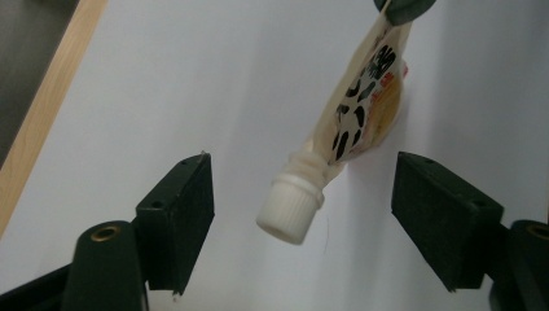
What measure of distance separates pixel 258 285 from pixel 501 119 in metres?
0.231

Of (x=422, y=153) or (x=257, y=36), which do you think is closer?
(x=422, y=153)

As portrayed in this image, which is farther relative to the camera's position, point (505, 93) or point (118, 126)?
point (118, 126)

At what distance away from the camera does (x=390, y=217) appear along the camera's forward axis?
0.716ft

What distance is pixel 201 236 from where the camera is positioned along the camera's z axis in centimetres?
9.3

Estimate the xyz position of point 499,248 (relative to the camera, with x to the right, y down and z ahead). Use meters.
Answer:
(0.054, 0.022, 0.067)

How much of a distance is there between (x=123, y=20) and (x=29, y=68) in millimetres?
1285

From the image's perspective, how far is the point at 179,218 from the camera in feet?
0.247

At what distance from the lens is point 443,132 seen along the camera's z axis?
0.223m

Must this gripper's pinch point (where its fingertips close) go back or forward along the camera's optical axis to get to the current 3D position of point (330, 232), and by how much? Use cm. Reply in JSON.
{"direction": "forward", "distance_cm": 11.4}

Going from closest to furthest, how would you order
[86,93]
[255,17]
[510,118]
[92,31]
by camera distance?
[510,118], [255,17], [86,93], [92,31]

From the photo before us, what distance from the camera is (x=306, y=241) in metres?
0.231

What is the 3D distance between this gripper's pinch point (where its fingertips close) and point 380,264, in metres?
0.142

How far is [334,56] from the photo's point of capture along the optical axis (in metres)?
0.265

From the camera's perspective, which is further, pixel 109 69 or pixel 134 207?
pixel 109 69

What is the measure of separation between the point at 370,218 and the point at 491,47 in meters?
0.172

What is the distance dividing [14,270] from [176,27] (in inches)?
12.64

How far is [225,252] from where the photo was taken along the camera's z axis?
246 mm

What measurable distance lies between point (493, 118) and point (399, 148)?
7.2 centimetres

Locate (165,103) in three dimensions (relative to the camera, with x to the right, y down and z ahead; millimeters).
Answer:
(-119, -57, 305)

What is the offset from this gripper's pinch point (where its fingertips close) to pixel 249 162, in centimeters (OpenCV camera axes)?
(-3.3, -0.1, 14.8)

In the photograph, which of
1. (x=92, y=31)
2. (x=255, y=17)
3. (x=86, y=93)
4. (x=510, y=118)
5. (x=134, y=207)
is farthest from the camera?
(x=92, y=31)

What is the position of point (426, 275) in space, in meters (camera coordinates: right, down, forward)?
(0.110, 0.086, 0.202)

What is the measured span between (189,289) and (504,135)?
284 millimetres

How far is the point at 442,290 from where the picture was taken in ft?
0.646

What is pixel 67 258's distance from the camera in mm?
288

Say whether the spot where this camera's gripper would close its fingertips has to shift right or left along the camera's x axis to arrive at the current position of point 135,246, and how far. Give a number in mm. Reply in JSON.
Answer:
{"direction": "left", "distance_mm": 42}
